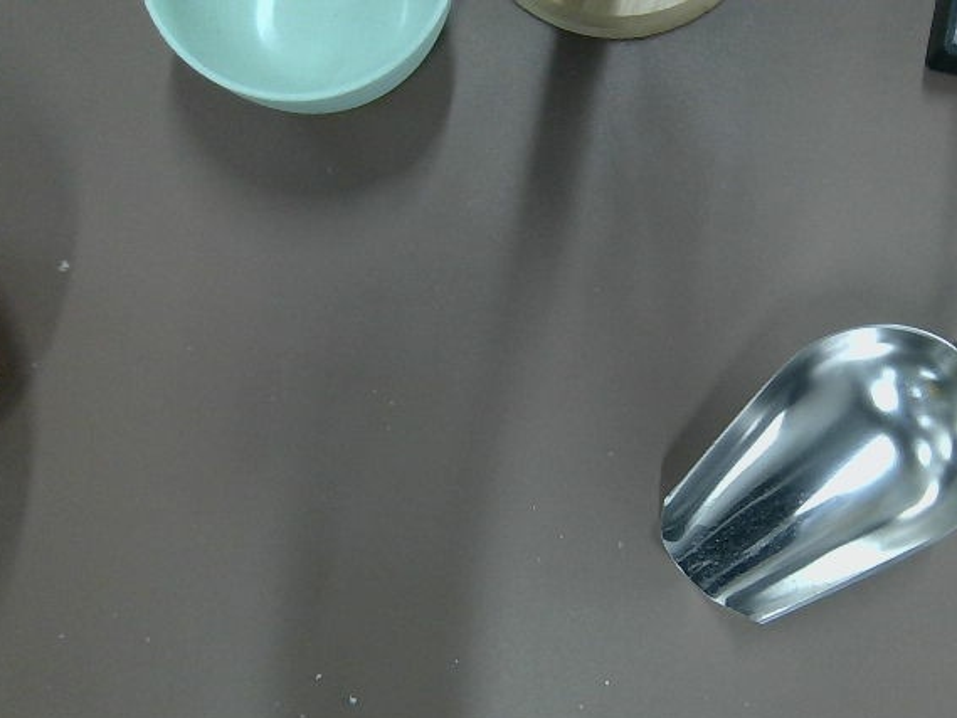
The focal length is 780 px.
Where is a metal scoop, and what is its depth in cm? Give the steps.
Location: (865, 453)
Opposite edges: (830, 336), (933, 541)
Apparent span = sqrt((933 - 830)**2 + (541 - 336)**2) = 229 px
Physical span ~ 10.0 cm
Depth = focal length * physical span / apparent span = 780 * 10.0 / 229 = 34.1 cm
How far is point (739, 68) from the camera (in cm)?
37.1
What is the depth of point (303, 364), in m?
0.37
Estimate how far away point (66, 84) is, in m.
0.38
